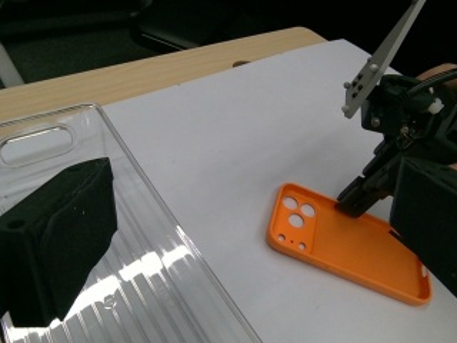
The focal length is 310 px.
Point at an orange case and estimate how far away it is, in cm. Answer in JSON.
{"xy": [344, 245], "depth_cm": 29.4}
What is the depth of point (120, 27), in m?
1.670
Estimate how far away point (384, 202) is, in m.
0.344
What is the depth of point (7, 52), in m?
1.345
